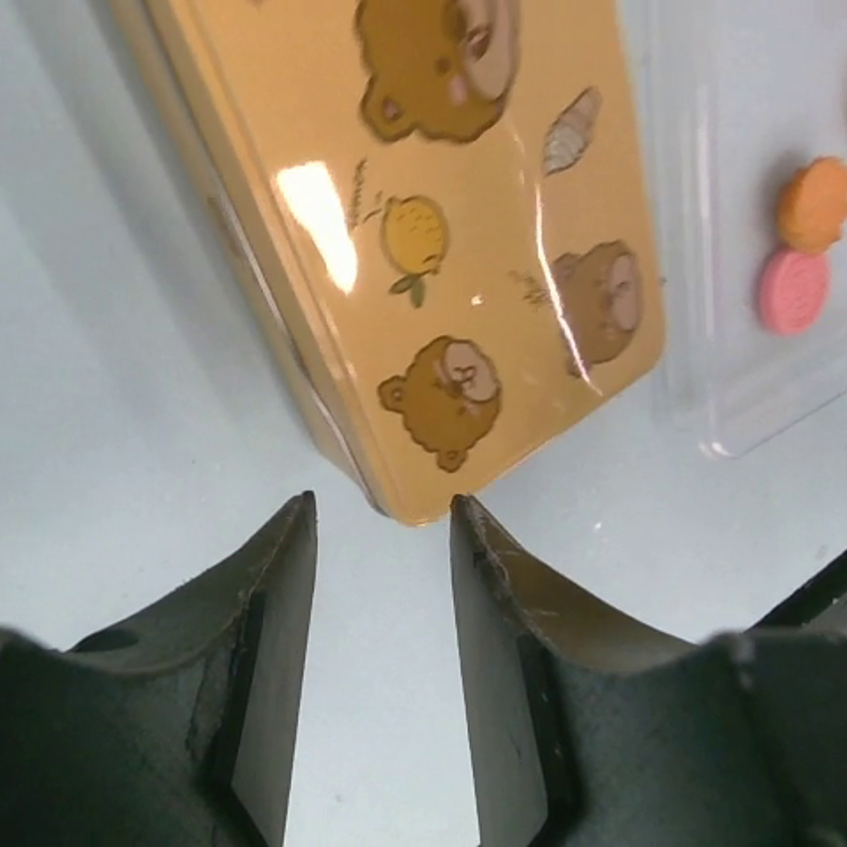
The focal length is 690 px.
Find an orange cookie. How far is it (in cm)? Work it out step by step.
Location: (816, 203)
Edges: (816, 161), (816, 253)
Size in pixels = 253 − 161 = 92 px
Physical size ≈ 4.2 cm
Distance from the camera = focal length × physical size / size in pixels = 690 × 4.2 / 92 = 31.5 cm
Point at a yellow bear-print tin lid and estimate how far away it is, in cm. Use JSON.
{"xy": [427, 163], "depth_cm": 17.8}
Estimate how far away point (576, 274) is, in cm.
20.8
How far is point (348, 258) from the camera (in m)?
0.175
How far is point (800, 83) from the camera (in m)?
0.313
